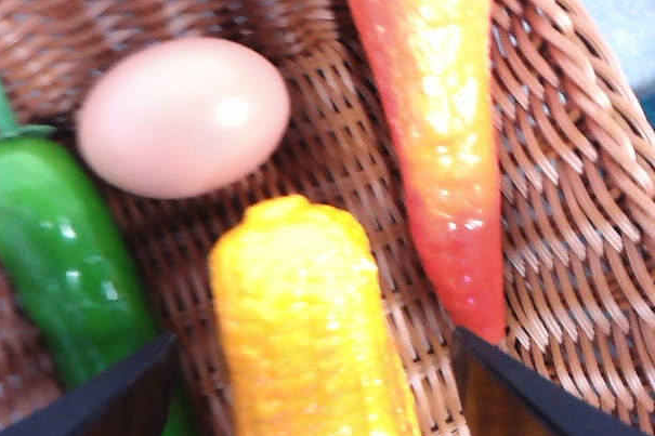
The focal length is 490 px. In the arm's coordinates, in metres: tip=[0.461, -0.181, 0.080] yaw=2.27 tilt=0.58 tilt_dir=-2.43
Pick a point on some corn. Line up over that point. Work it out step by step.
Corn: pixel (309, 343)
Where the gripper would land: (320, 342)
Error right in the picture: about -0.002 m
Error up in the picture: about 0.001 m
Picture right, in the arm's axes = (cos(yaw), sin(yaw)) = (cos(2.27), sin(2.27)) = (-0.644, 0.765)
Picture up, in the arm's axes = (-sin(yaw), cos(yaw)) = (-0.765, -0.644)
Move = error right * picture right + error up * picture up = -0.002 * (-0.644, 0.765) + 0.001 * (-0.765, -0.644) = (0.001, -0.002) m
Target = tip + move = (0.461, -0.181) + (0.001, -0.002) = (0.462, -0.183) m
Distance to move = sqrt(0.001^2 + (-0.002)^2) = 0.002 m
Lined up already (within 0.02 m)? 0.002 < 0.02, so yes
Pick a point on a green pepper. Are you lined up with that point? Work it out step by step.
Green pepper: pixel (54, 246)
Where the gripper would land: (320, 342)
Error right in the picture: about -0.071 m
Error up in the picture: about 0.026 m
Picture right, in the arm's axes = (cos(yaw), sin(yaw)) = (cos(2.27), sin(2.27)) = (-0.644, 0.765)
Picture up, in the arm's axes = (-sin(yaw), cos(yaw)) = (-0.765, -0.644)
Move = error right * picture right + error up * picture up = -0.071 * (-0.644, 0.765) + 0.026 * (-0.765, -0.644) = (0.026, -0.071) m
Target = tip + move = (0.461, -0.181) + (0.026, -0.071) = (0.487, -0.252) m
Distance to move = sqrt(0.026^2 + (-0.071)^2) = 0.076 m
Lined up (within 0.02 m)? 0.076 >= 0.02, so no
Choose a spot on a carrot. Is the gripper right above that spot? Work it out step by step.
Carrot: pixel (439, 137)
Where the gripper would land: (320, 342)
Error right in the picture: about 0.032 m
Error up in the picture: about 0.052 m
Picture right, in the arm's axes = (cos(yaw), sin(yaw)) = (cos(2.27), sin(2.27)) = (-0.644, 0.765)
Picture up, in the arm's axes = (-sin(yaw), cos(yaw)) = (-0.765, -0.644)
Move = error right * picture right + error up * picture up = 0.032 * (-0.644, 0.765) + 0.052 * (-0.765, -0.644) = (-0.060, -0.009) m
Target = tip + move = (0.461, -0.181) + (-0.060, -0.009) = (0.401, -0.190) m
Distance to move = sqrt((-0.060)^2 + (-0.009)^2) = 0.061 m
Lined up (within 0.02 m)? 0.061 >= 0.02, so no
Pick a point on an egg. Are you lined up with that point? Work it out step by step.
Egg: pixel (184, 116)
Where the gripper would land: (320, 342)
Error right in the picture: about -0.035 m
Error up in the picture: about 0.058 m
Picture right, in the arm's axes = (cos(yaw), sin(yaw)) = (cos(2.27), sin(2.27)) = (-0.644, 0.765)
Picture up, in the arm's axes = (-sin(yaw), cos(yaw)) = (-0.765, -0.644)
Move = error right * picture right + error up * picture up = -0.035 * (-0.644, 0.765) + 0.058 * (-0.765, -0.644) = (-0.022, -0.064) m
Target = tip + move = (0.461, -0.181) + (-0.022, -0.064) = (0.439, -0.245) m
Distance to move = sqrt((-0.022)^2 + (-0.064)^2) = 0.068 m
Lined up (within 0.02 m)? 0.068 >= 0.02, so no
